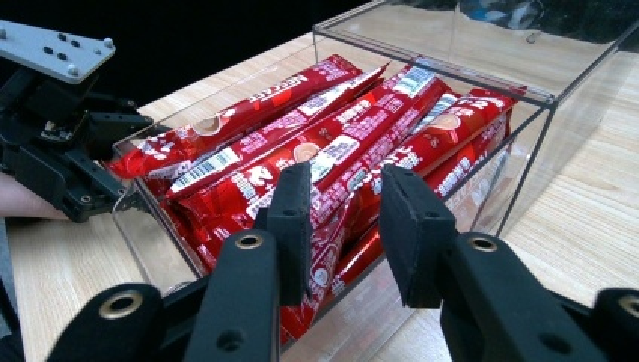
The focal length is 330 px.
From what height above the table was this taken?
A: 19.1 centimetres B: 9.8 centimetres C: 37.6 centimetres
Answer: A
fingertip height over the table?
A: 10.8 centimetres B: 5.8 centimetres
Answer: A
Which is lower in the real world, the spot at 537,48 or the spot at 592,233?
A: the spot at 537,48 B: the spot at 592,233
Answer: B
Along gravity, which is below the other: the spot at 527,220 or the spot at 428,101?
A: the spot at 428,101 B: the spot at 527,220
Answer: B
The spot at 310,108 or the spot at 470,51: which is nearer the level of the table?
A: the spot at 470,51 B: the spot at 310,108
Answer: A
